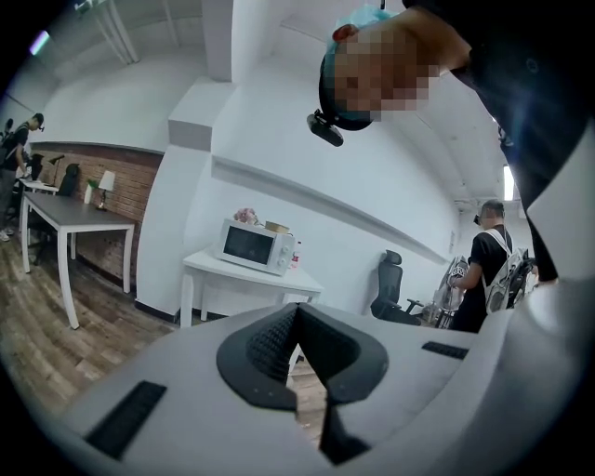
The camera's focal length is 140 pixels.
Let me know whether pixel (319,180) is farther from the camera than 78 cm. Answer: Yes.
